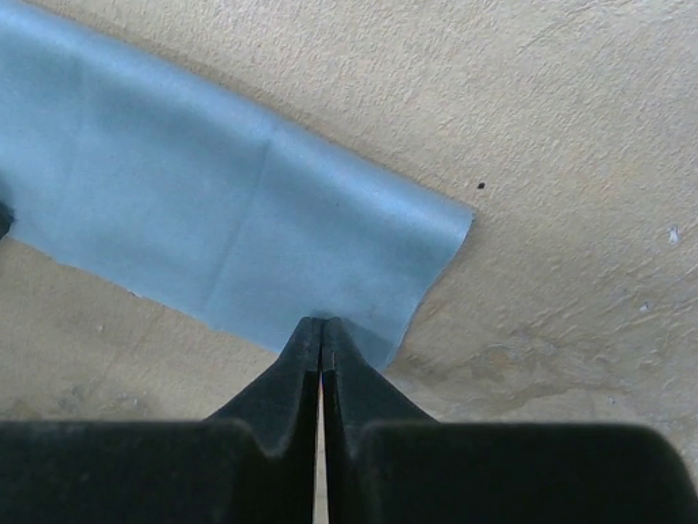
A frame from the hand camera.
The distance from the camera to the surface at (121, 279) is 6 inches.
Relative to the camera, the surface at (559, 267) sits at a depth of 5 inches.
As far as I can tell, the surface at (38, 67) is 5 inches from the camera.
The z-distance from the camera to the surface at (246, 187) is 5 inches.
A string stretched from the surface at (559, 267) to the surface at (121, 279) would measure 5 inches.
Relative to the camera, the surface at (503, 206) sits at a depth of 5 inches.
The surface at (284, 107) has a depth from the camera of 5 inches.
The distance separating the surface at (246, 187) and the surface at (284, 107) is roughly 1 inch.
